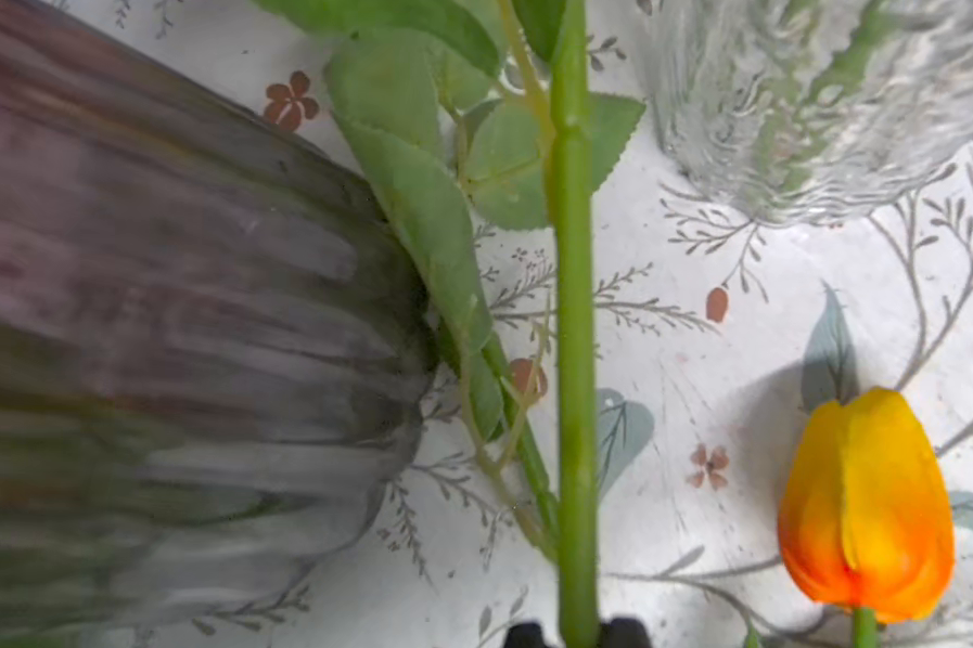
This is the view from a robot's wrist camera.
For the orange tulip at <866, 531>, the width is 34 millimeters.
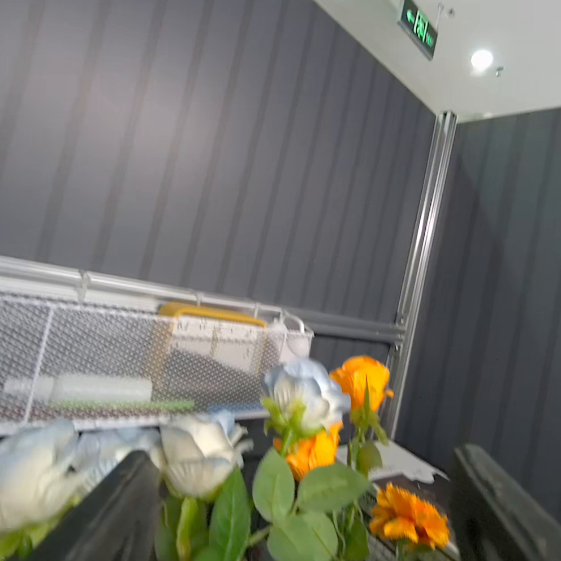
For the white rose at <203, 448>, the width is 58 millimeters.
